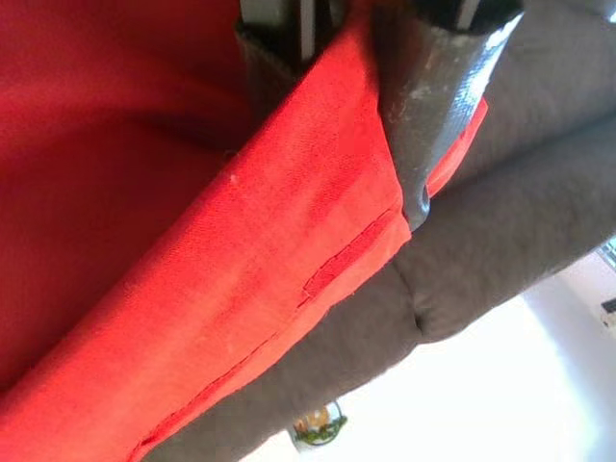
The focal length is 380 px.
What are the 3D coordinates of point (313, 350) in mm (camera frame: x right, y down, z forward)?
(3, 164, 538)

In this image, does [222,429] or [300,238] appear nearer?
[300,238]

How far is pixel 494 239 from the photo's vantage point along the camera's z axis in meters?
0.63

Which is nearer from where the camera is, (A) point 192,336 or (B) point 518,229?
(A) point 192,336

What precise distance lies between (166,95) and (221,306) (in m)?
0.04

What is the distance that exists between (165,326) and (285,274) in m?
0.02

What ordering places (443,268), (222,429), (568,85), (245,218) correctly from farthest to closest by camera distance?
(568,85)
(443,268)
(222,429)
(245,218)

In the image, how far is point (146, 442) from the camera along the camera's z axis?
0.08m

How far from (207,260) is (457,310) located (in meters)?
0.63

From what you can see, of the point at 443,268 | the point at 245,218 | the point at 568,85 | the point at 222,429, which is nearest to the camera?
the point at 245,218

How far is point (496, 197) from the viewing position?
25.67 inches

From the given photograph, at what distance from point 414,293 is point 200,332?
58.6 cm

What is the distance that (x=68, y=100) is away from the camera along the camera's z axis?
0.07 m

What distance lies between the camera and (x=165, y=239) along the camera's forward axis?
58mm

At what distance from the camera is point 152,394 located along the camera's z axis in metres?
0.07

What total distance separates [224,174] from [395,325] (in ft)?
1.89

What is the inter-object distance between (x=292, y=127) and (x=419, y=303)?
0.60 metres

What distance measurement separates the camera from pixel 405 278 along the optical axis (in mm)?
617

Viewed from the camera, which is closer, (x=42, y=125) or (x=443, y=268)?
(x=42, y=125)

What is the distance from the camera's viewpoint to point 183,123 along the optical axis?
3.01 inches

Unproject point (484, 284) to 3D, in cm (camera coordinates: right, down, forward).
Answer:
(28.6, 8.2, 62.3)

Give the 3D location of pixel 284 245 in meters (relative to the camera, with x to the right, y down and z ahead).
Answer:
(-0.004, 0.002, 0.061)

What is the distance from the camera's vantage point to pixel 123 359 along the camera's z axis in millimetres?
62
